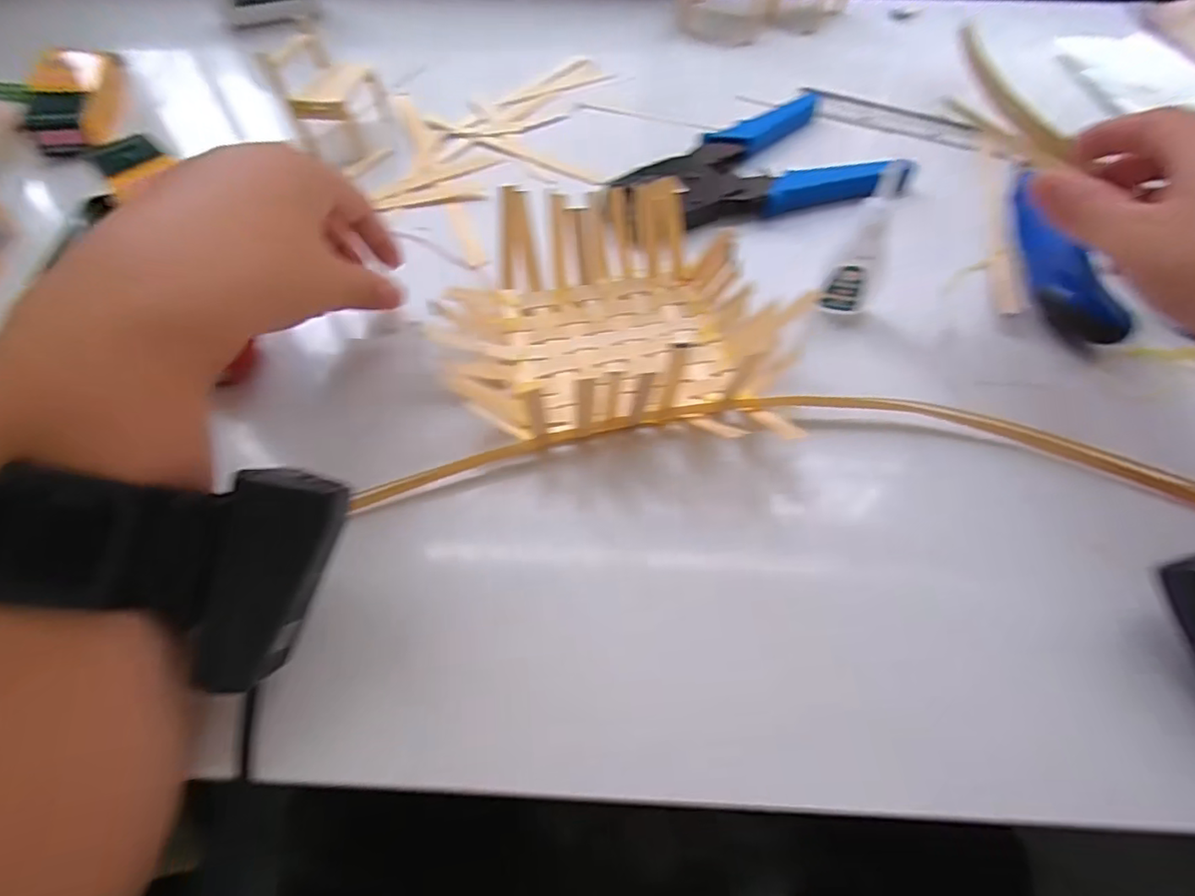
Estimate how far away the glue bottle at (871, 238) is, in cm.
29.4
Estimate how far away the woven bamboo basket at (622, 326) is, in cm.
29.3
